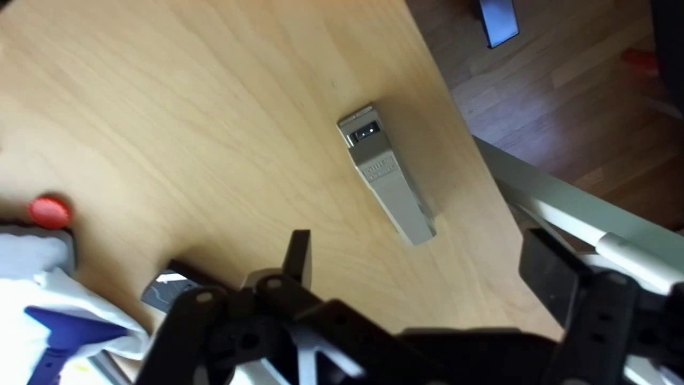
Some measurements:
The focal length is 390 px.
Which is the far one, the red disc at pixel [49, 213] or point [615, 47]? Answer in JSON. Answer: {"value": "point [615, 47]"}
Which is the more faraway one, point [251, 320] or point [504, 96]? Answer in JSON. Answer: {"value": "point [504, 96]"}
i need the depth for point [149, 297]
I need it in cm. Answer in JSON. Answer: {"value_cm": 38.5}
Can you tell how far point [334, 361] is from the camera? I need it in cm. Answer in JSON. Answer: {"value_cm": 8.7}
Is point [272, 277] further away from the camera than point [44, 237]? Answer in JSON. Answer: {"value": false}
